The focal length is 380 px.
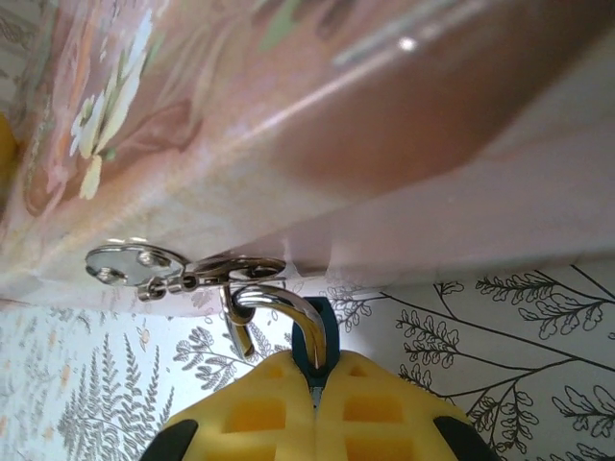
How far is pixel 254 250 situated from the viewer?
0.235 feet

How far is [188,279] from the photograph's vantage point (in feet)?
0.259

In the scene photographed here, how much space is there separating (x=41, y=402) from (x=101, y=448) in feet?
0.433

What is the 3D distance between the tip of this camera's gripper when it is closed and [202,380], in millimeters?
93

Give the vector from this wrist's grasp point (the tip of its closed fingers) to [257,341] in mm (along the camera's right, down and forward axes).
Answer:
(-22, 8, 55)

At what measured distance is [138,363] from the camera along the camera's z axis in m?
0.209

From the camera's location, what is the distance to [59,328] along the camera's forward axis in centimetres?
31.5

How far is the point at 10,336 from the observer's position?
42.9cm

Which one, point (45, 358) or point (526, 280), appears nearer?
point (526, 280)

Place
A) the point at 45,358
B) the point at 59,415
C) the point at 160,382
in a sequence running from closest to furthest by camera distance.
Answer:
1. the point at 160,382
2. the point at 59,415
3. the point at 45,358

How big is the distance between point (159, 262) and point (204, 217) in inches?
0.82

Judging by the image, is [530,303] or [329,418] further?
[530,303]

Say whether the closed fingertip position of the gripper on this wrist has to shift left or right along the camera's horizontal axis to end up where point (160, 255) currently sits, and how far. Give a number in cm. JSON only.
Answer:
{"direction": "left", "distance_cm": 2.9}

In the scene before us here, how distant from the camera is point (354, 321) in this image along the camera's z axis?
120 mm

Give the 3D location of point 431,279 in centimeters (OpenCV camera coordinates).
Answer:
(3.3, 1.3, 10.0)

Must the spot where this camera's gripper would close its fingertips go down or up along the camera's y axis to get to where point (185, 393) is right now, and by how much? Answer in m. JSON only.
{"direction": "down", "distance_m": 0.040}

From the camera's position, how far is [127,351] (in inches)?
8.70

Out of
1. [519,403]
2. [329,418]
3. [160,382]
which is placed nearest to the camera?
[329,418]

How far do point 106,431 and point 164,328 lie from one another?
0.260 ft

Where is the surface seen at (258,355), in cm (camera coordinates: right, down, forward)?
(-2.0, 4.9, 14.5)

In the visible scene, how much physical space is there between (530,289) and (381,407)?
1.84 inches

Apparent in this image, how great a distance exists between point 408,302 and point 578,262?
0.141 feet

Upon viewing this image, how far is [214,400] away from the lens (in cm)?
7.0

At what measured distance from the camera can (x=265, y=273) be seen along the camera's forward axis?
8.2 cm

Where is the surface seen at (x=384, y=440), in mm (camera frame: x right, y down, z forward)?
(12, 33, 58)

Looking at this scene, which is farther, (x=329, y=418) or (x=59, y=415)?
(x=59, y=415)
